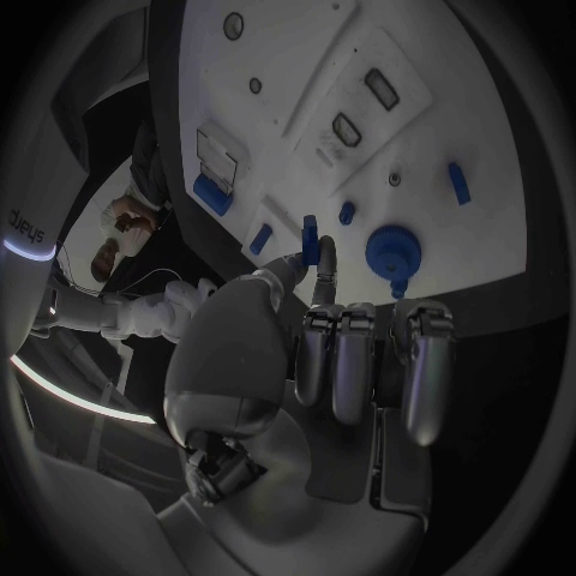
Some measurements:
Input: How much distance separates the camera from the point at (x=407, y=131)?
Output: 0.077 m.
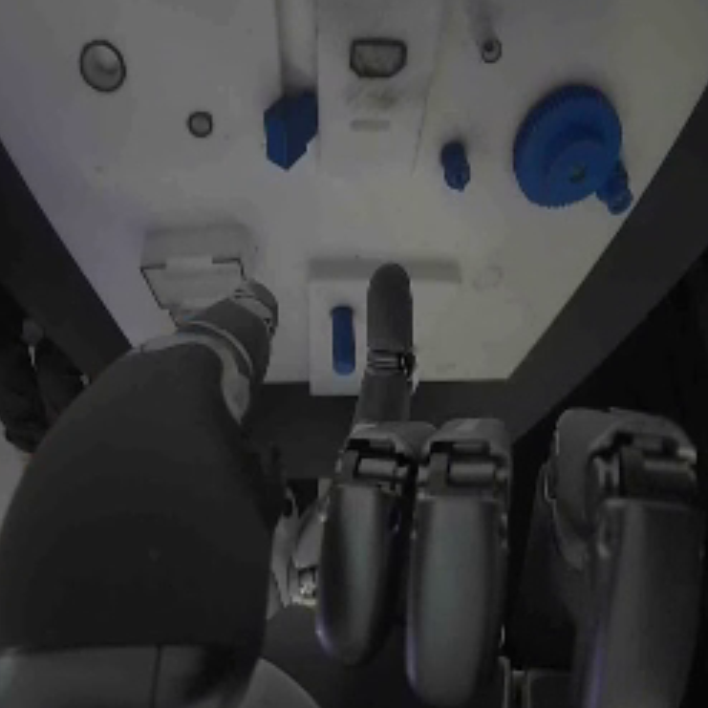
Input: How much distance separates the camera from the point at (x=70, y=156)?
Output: 0.163 m.
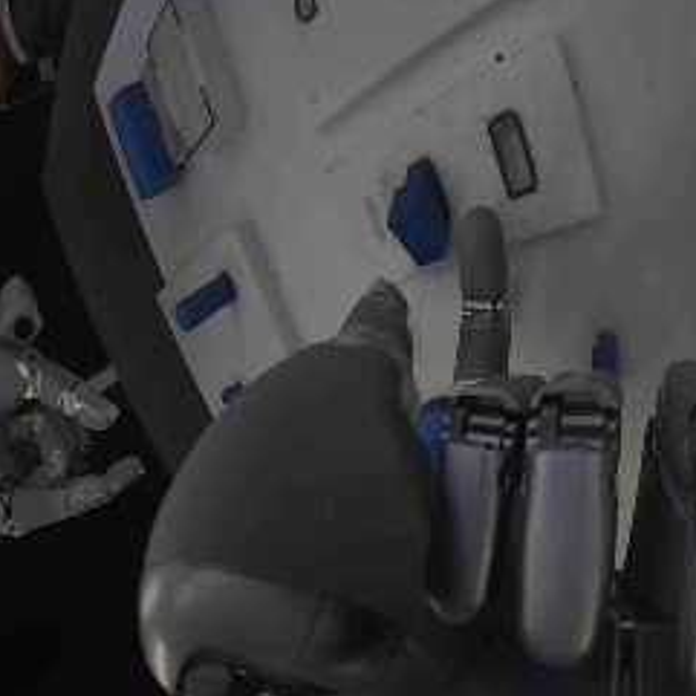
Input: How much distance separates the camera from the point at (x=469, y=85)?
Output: 0.118 m.
